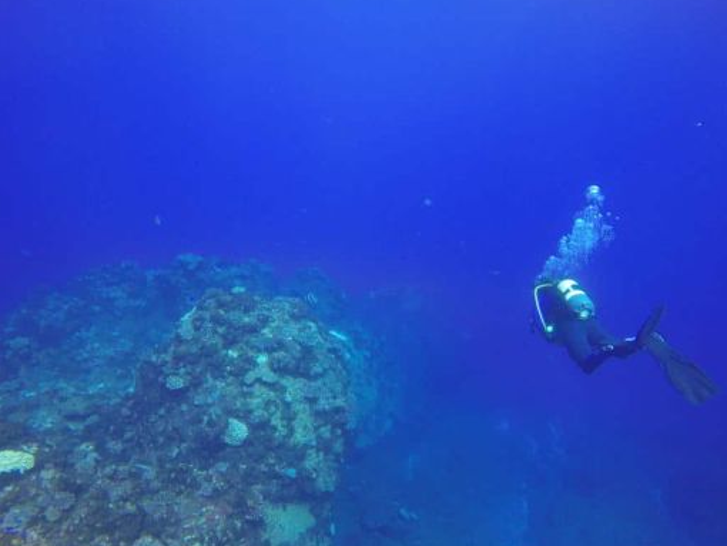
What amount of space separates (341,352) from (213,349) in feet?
9.89

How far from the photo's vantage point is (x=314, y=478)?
9093 millimetres

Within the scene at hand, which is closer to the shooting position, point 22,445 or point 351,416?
point 22,445

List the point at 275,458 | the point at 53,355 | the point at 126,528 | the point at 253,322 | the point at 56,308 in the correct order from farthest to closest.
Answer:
the point at 56,308 → the point at 53,355 → the point at 253,322 → the point at 275,458 → the point at 126,528

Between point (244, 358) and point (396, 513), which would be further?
point (396, 513)

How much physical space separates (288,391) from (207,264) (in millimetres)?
11138

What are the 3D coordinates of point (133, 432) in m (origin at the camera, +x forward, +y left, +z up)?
(9.35, 4.50, -3.14)

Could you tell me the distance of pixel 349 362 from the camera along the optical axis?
543 inches

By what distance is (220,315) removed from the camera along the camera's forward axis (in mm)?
10524

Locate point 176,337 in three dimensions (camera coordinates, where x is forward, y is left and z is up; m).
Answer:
(10.27, 4.01, -1.39)

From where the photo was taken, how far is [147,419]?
9413mm

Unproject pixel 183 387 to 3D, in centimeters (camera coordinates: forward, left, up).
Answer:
(942, 355, -226)

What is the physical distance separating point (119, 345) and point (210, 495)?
1004cm

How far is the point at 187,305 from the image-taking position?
1809cm

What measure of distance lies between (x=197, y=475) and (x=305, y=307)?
16.1 ft

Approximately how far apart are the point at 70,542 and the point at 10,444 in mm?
2536

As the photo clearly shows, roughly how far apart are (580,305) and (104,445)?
906cm

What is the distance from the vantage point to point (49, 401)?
11479mm

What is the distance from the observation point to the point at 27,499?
20.1 feet

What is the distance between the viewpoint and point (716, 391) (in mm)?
6819

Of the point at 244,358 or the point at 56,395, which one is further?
the point at 56,395

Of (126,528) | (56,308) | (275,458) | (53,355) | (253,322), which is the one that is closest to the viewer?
(126,528)

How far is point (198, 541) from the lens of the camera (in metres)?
6.93
